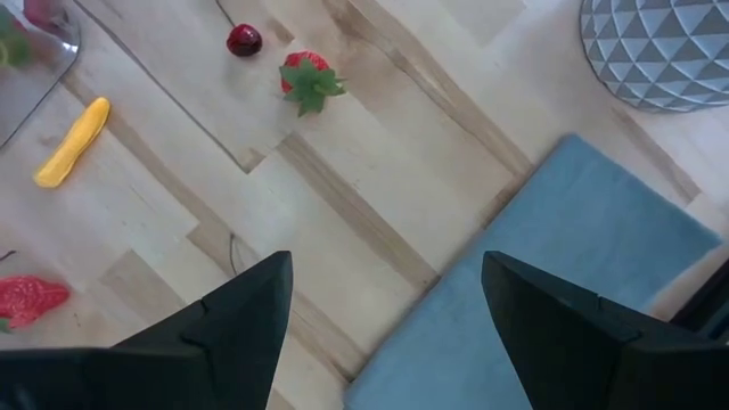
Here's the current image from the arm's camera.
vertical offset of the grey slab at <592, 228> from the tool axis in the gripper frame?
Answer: down by 1.8 inches
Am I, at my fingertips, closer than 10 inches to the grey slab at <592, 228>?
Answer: yes
